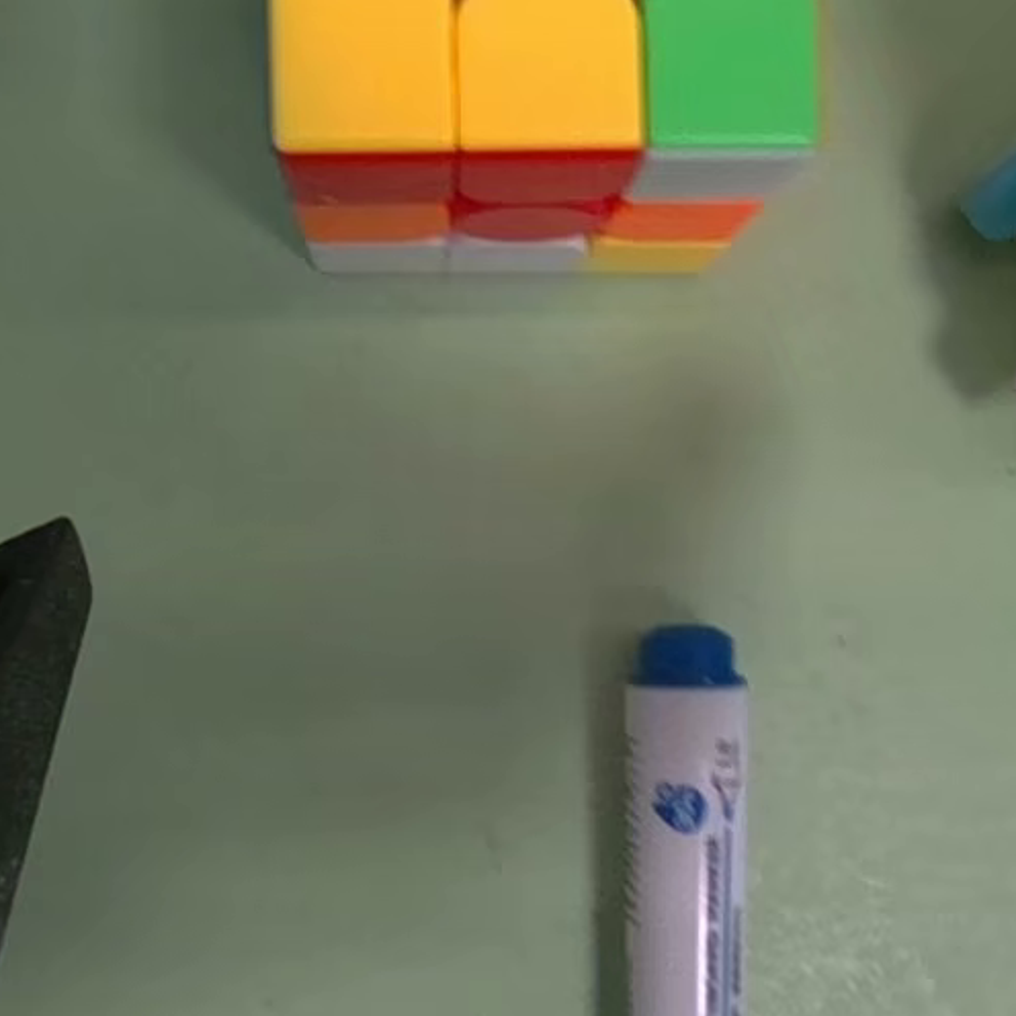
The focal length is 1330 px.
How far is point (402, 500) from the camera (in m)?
0.186
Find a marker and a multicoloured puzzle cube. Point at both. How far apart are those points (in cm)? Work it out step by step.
Marker: at (689, 691), depth: about 17.2 cm
Multicoloured puzzle cube: at (543, 15), depth: about 13.0 cm
Gap in the image plane: about 7.3 cm
Depth gap = 17.2 - 13.0 = 4.2 cm
Straight-line distance = sqrt(gap in the image plane^2 + depth gap^2) = sqrt(7.3^2 + 4.2^2) = 8.4 cm
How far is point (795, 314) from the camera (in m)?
0.188
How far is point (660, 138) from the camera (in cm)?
13.1
